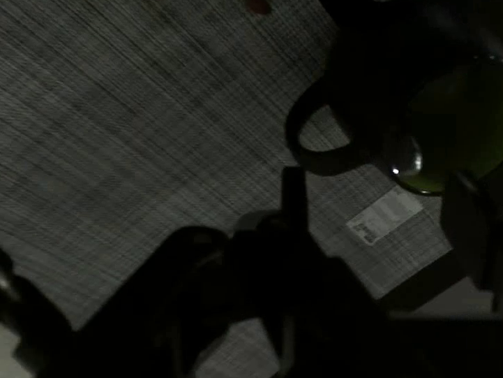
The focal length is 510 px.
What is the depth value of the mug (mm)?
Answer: 248 millimeters
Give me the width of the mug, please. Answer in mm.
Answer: 117 millimeters
